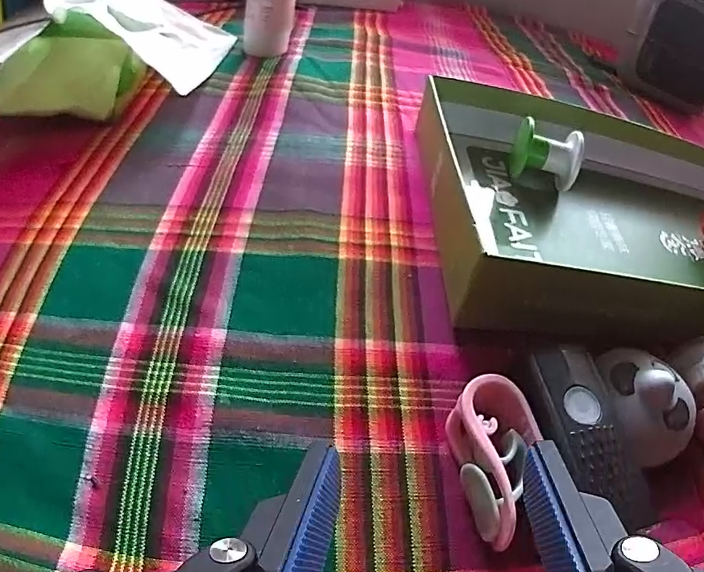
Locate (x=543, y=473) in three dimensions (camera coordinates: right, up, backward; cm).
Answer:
(4.0, -4.0, -9.5)

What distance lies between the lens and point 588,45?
20.24 inches

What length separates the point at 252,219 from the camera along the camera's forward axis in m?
0.202

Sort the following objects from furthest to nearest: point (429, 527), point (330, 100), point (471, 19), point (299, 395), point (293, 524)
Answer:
point (471, 19), point (330, 100), point (299, 395), point (429, 527), point (293, 524)

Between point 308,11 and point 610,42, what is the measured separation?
416 mm

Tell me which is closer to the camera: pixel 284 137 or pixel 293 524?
pixel 293 524

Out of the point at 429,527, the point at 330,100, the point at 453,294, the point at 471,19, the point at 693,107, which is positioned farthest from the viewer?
the point at 471,19

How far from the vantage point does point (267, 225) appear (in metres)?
0.200

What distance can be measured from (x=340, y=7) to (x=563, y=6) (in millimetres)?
312

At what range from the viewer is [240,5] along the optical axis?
1.347 feet

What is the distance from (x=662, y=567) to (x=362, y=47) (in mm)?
374

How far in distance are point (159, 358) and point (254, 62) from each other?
239mm

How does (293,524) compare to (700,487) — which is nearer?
(293,524)

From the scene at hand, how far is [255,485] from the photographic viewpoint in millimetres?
128

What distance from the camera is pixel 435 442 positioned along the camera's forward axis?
14.3 centimetres

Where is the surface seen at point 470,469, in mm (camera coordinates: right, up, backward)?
(31, -49, -125)

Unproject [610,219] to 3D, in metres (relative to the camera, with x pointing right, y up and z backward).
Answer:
(0.136, 0.038, -0.236)

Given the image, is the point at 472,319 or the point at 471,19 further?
the point at 471,19

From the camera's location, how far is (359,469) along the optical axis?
0.135 meters

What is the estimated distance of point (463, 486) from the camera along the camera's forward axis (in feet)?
0.424

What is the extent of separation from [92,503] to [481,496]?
0.360 ft

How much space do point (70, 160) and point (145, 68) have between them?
0.067m

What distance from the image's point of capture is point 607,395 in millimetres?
137
